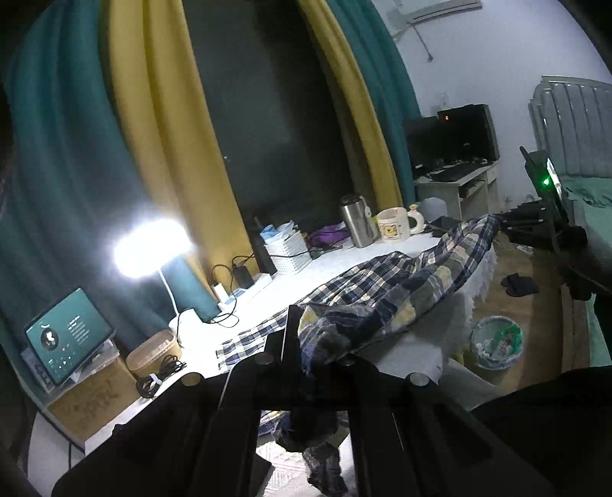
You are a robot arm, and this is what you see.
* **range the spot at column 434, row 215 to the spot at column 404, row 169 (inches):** 13.2
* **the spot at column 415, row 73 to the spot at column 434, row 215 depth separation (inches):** 9.9
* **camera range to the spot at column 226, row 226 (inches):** 26.6
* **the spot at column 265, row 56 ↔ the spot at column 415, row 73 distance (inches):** 59.0
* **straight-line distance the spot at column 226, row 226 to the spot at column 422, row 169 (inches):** 51.0
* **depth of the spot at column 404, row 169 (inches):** 40.4
